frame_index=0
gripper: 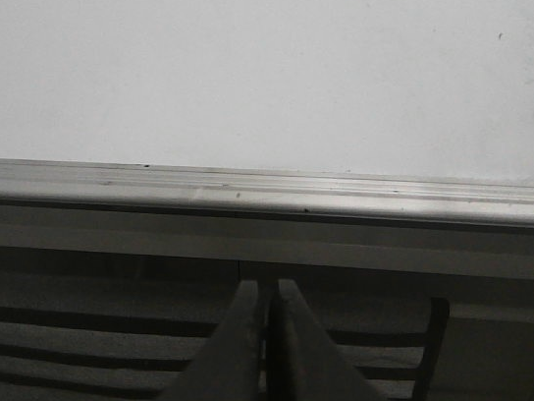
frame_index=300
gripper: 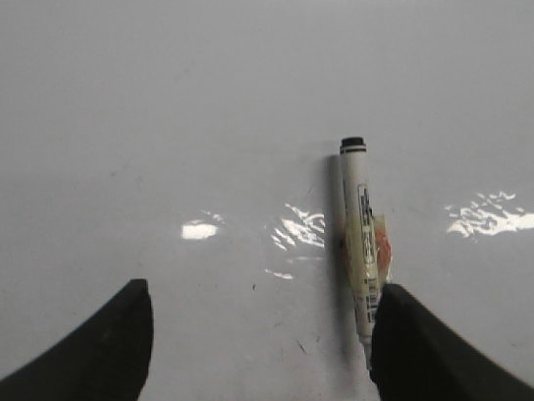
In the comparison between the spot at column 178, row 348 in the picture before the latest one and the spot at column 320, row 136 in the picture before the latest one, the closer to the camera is the spot at column 320, row 136 in the picture before the latest one.
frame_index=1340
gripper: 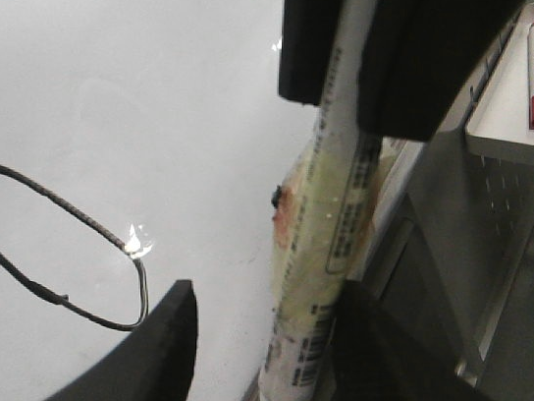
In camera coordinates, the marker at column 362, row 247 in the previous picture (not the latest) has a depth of 270 mm.
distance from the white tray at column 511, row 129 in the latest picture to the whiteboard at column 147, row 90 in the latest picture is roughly 355 mm
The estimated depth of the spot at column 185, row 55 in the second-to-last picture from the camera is 273 mm.
